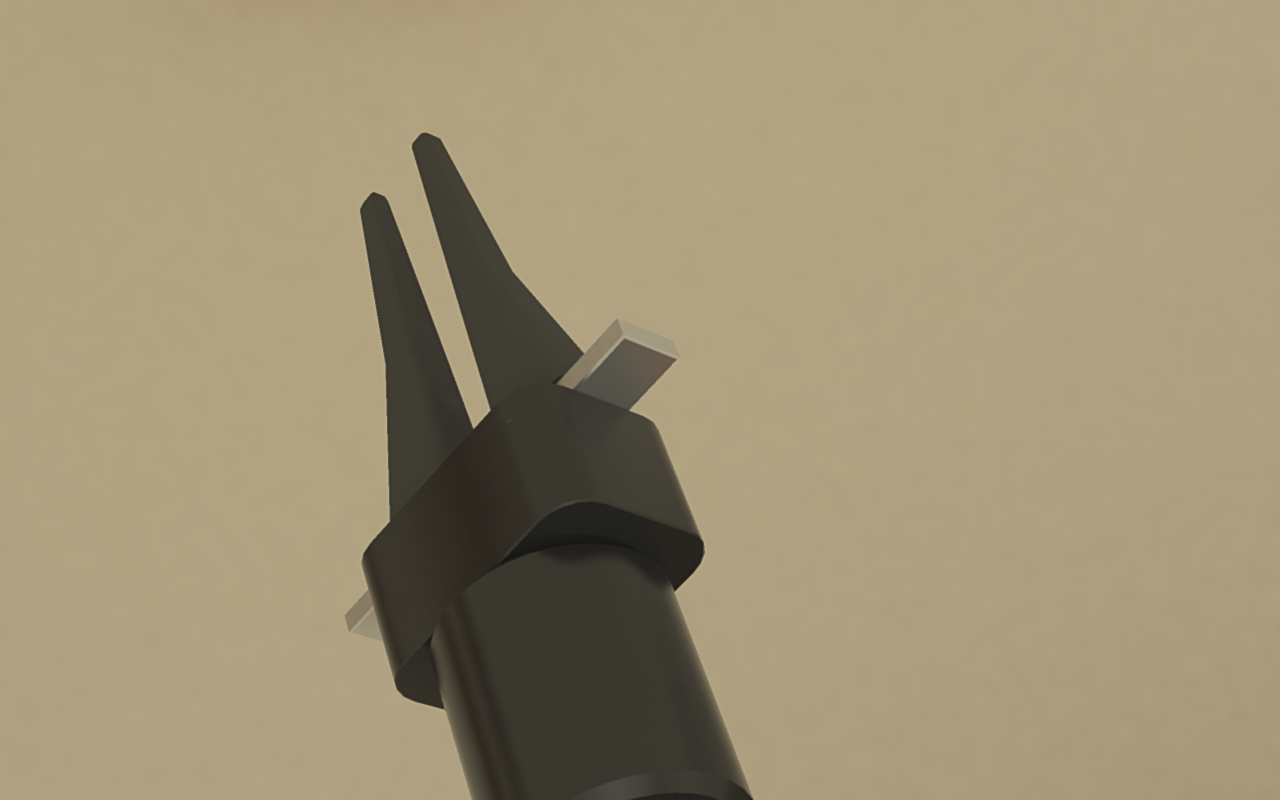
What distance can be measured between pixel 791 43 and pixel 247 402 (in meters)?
0.519

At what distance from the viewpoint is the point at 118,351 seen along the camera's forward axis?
1682 millimetres

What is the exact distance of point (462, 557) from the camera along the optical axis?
0.548 meters

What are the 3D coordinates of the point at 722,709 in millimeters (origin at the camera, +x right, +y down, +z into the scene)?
(50, 189, 1602)

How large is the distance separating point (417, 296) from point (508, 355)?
5.9cm

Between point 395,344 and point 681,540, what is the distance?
0.106 metres

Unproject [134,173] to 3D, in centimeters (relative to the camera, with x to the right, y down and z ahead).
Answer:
(-34.0, -15.3, 176.6)

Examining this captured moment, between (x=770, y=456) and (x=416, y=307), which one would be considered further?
(x=770, y=456)

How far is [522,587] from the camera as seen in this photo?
0.530 meters

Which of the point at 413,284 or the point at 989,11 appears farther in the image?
the point at 989,11

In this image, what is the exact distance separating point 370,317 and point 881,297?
1.161 ft

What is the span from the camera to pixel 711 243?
1813 mm

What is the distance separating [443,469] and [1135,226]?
1.389 m

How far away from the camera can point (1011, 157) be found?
1.905 metres

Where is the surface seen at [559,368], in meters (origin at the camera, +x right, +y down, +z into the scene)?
(-0.017, -0.007, 0.566)

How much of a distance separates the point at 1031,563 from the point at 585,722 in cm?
122.6

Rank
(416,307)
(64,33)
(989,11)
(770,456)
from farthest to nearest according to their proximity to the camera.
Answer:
1. (989,11)
2. (64,33)
3. (770,456)
4. (416,307)

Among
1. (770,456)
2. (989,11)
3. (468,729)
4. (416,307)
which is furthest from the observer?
(989,11)

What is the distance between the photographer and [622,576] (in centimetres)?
53.4

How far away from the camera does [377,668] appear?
158.0 centimetres

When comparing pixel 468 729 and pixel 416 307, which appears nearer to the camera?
pixel 468 729

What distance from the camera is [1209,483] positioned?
176.3cm

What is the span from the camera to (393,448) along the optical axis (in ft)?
1.987
